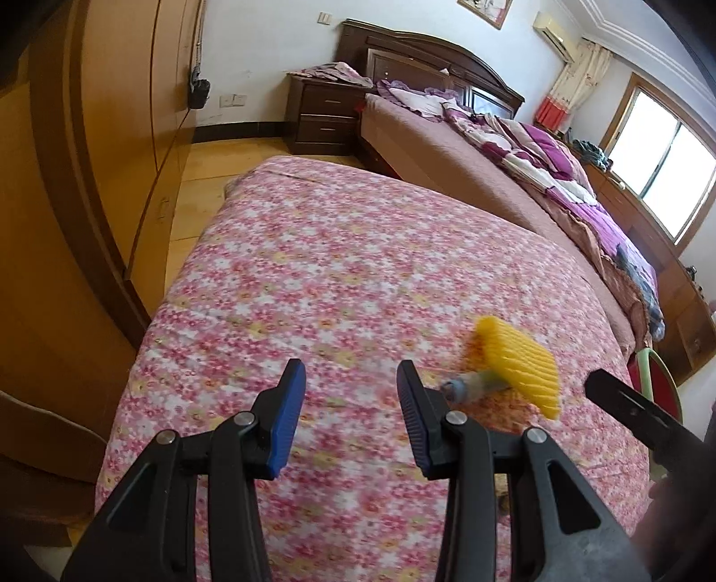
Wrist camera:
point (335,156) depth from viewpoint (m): 1.65
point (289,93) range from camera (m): 1.42
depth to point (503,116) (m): 2.13
